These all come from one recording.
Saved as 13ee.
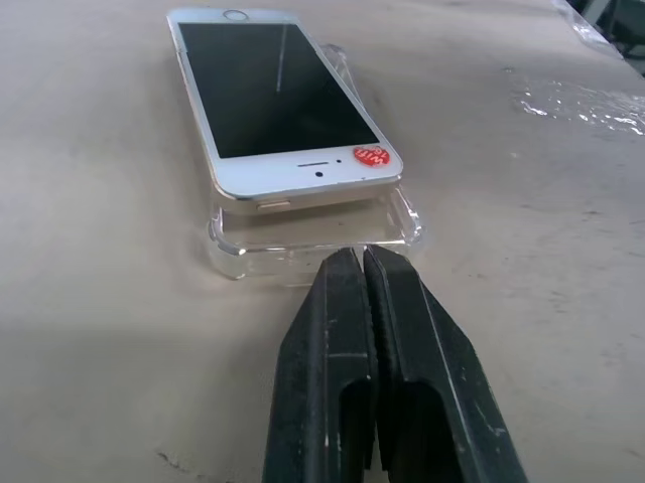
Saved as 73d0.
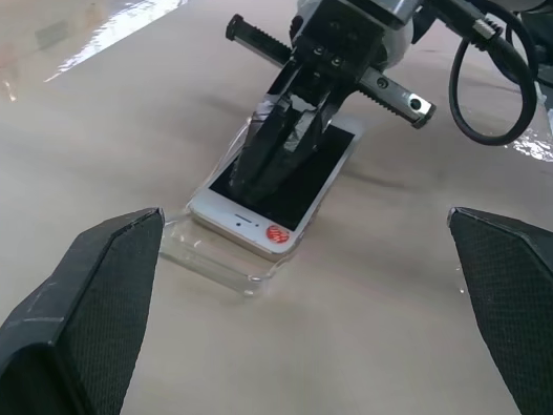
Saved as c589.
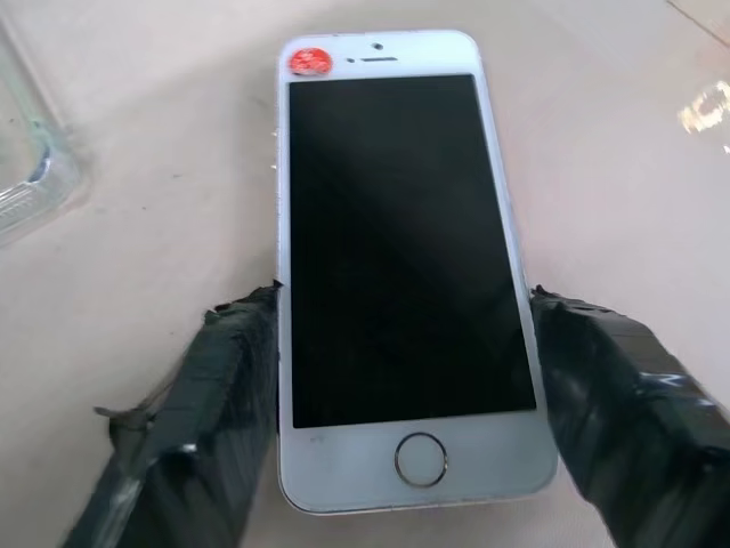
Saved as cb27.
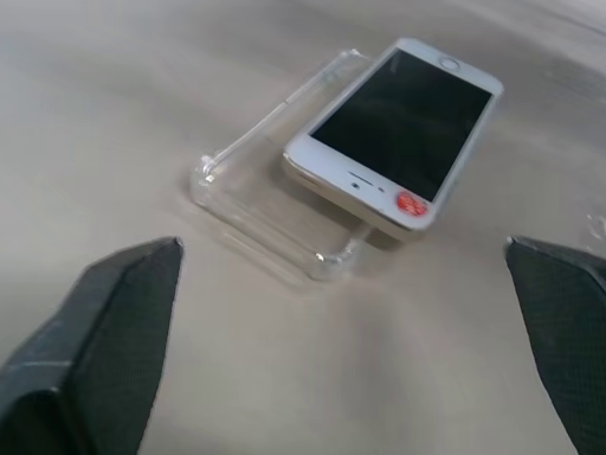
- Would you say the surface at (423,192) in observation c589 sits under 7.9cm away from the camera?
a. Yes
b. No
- b
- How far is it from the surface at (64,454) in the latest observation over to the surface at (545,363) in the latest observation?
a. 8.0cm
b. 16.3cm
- a
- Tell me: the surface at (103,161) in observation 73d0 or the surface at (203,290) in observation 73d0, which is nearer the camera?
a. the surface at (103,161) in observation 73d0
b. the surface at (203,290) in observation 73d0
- b
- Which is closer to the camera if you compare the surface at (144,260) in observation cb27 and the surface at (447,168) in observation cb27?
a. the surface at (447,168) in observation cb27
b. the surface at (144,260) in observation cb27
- b
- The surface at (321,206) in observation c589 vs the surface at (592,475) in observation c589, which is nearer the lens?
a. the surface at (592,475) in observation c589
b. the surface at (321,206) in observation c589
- a
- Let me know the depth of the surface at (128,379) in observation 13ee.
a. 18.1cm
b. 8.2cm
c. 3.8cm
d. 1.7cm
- b
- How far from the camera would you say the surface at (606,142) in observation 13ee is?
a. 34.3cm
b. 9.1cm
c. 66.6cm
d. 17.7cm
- d
